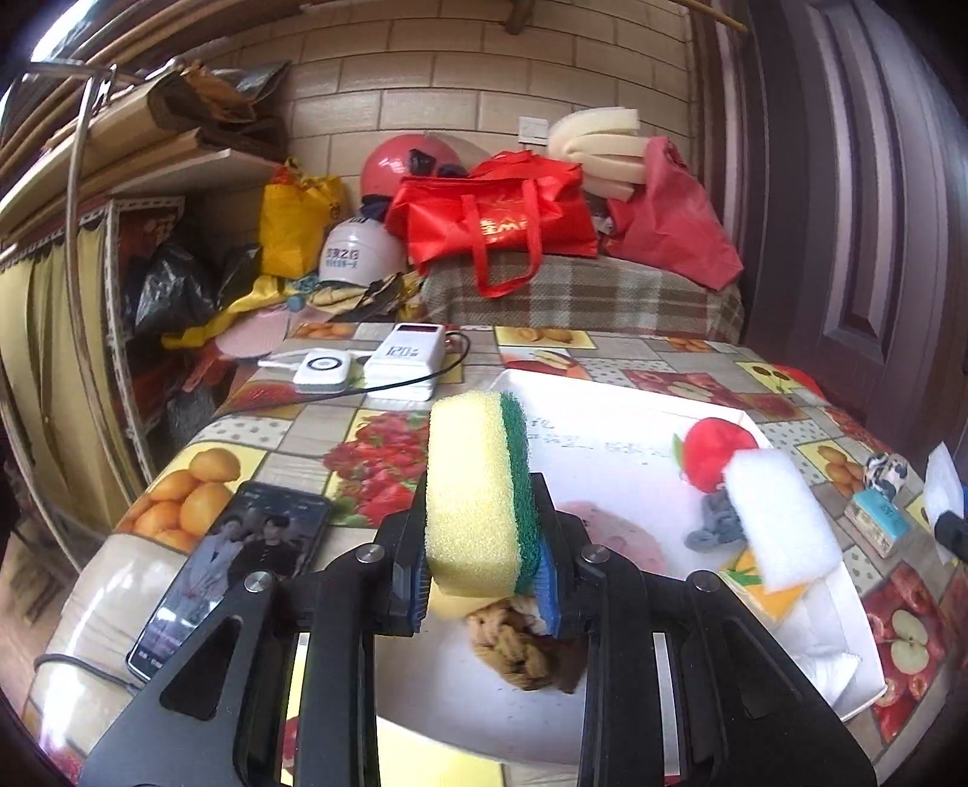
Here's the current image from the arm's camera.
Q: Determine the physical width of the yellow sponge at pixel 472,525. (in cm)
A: The real-world width of the yellow sponge at pixel 472,525 is close to 2.3 centimeters.
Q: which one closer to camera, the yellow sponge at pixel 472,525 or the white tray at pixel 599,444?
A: The yellow sponge at pixel 472,525 and the white tray at pixel 599,444 differ in depth, and the closer of them is the yellow sponge.
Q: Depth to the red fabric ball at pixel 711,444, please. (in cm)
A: The red fabric ball at pixel 711,444 sits 23.5 centimeters from the camera.
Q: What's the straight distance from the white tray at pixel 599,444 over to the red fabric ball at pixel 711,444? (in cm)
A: The segment joining the white tray at pixel 599,444 and the red fabric ball at pixel 711,444 has a length of 10.0 centimeters.
